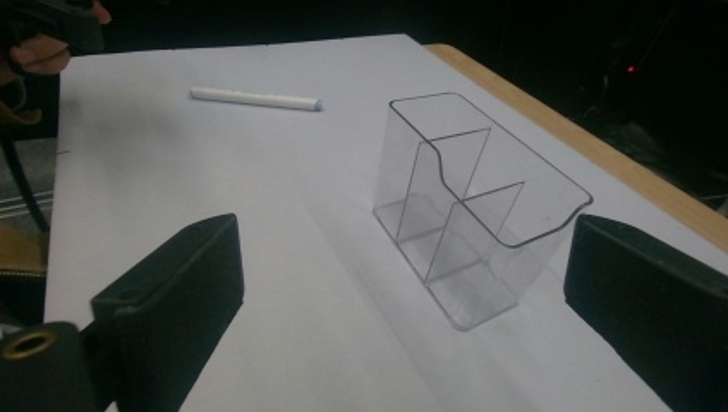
The real-world distance between the point at x=266, y=335 and the point at x=186, y=169 is approximately 7 inches.
A straight line from the point at x=545, y=60 to the point at x=38, y=158 would be 91 inches long.
The distance between the camera and the point at x=545, y=60 comes out to 78 inches.
Between the point at x=653, y=230 and the point at x=229, y=52, the more distant from the lens is the point at x=229, y=52.
The point at x=38, y=158 lies at roughly 51 inches from the camera.
